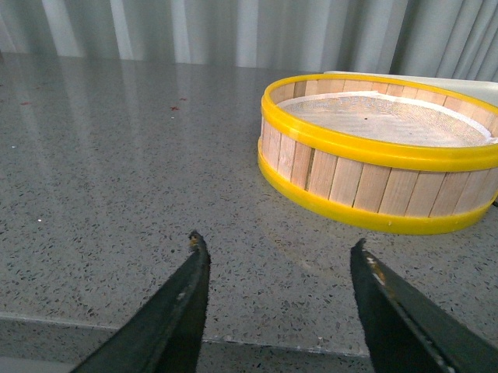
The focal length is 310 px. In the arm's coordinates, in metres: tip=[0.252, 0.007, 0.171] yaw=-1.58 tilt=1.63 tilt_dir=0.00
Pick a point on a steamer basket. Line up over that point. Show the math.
Steamer basket: at (374, 186)
Where the gripper would land: below the picture
Offset right in the picture: about 0.077 m
Offset up in the picture: about 0.108 m
Picture right, in the arm's axes = (cos(yaw), sin(yaw)) = (cos(-1.58), sin(-1.58)) = (-0.009, -1.000)
Picture up, in the arm's axes = (-sin(yaw), cos(yaw)) = (1.000, -0.009)
Move = offset right * picture right + offset up * picture up = 0.077 * (-0.009, -1.000) + 0.108 * (1.000, -0.009) = (0.107, -0.078) m
Goal = tip + move = (0.252, 0.007) + (0.107, -0.078) = (0.359, -0.071) m
Distance to move = sqrt(0.107^2 + (-0.078)^2) = 0.132 m
Lined up before the move (within 0.02 m)? 0.132 >= 0.02, so no
